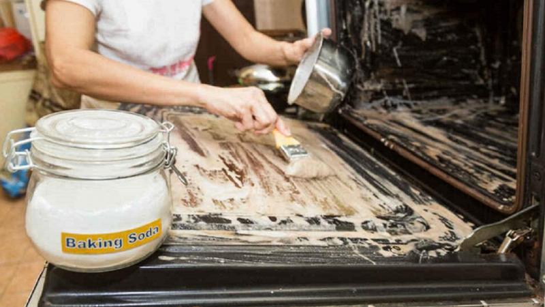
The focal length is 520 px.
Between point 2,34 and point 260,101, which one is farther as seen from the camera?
point 2,34

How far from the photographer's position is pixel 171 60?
1.46 metres

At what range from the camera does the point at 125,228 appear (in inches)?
21.9

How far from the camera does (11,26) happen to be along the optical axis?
9.97ft

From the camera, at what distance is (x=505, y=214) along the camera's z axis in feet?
2.59

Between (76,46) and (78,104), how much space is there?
158cm

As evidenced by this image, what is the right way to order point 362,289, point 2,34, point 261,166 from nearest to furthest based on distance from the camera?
point 362,289, point 261,166, point 2,34

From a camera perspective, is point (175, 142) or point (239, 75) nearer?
point (175, 142)

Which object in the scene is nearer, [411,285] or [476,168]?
[411,285]

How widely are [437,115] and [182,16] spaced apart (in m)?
0.75

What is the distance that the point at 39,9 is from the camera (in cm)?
267

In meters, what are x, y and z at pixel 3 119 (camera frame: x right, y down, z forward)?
(-1.47, -0.18, 2.86)

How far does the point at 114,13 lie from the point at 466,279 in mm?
1034

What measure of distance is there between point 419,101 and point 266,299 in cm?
100

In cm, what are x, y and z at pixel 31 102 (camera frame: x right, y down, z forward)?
(-129, -27, 279)

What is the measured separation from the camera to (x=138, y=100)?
3.74 ft

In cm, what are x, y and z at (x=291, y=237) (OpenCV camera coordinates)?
(3, 11, 72)

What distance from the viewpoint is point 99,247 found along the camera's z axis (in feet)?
1.81

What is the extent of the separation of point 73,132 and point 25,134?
2.30m

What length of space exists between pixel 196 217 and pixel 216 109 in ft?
1.15

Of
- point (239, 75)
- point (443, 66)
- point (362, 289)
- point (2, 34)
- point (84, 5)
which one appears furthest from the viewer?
point (2, 34)

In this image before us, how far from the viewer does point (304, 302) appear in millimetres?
635

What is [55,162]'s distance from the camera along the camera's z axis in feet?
1.83
